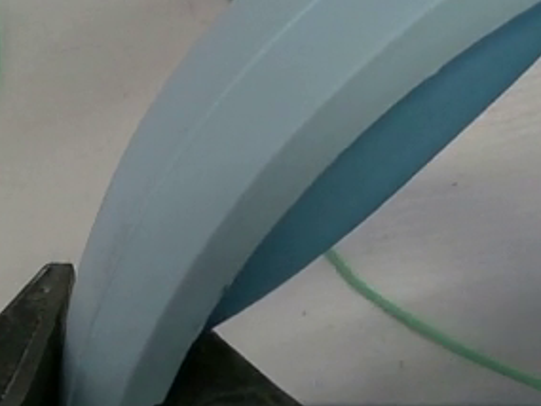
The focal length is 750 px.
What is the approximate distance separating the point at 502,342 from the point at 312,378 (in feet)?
0.235

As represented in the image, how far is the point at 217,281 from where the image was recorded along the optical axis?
3.10 inches

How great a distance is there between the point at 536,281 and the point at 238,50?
0.238 m

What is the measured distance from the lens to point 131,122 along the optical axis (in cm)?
30.6

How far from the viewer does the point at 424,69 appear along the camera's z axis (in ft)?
0.249

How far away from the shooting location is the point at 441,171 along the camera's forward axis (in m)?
0.302

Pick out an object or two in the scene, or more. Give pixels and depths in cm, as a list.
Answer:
- headphones (344, 23): 7.9 cm

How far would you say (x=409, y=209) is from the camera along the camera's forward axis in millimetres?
301

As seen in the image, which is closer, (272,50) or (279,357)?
(272,50)

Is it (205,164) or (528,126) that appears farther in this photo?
(528,126)

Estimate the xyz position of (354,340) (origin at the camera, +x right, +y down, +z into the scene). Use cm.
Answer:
(3.1, 5.3, 29.9)

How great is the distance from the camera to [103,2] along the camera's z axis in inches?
12.16

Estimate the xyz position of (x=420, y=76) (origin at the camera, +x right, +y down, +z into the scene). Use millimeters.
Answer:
(14, -12, 76)

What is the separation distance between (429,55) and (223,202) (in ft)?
0.080

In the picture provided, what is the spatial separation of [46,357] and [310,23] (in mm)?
53

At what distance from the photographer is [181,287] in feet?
0.256

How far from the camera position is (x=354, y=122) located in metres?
0.076
